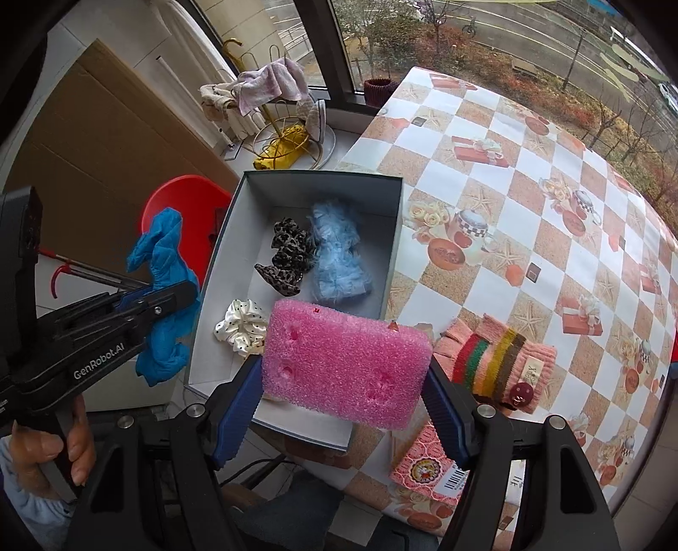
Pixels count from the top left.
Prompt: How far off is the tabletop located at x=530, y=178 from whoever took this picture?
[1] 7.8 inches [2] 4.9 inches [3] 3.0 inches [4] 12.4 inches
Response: 4

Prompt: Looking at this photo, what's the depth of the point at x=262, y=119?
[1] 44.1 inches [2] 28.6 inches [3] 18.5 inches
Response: 1

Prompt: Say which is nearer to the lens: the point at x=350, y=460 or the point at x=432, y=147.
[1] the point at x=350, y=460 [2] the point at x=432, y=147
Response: 1

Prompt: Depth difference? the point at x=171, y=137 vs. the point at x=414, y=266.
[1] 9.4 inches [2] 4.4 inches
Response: 1

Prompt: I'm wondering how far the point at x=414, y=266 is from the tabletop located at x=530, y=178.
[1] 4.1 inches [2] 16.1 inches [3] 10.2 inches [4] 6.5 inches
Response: 3

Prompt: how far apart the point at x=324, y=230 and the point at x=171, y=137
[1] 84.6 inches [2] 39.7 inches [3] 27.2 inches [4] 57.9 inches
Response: 3

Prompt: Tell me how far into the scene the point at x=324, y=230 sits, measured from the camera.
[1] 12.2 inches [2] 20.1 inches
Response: 1

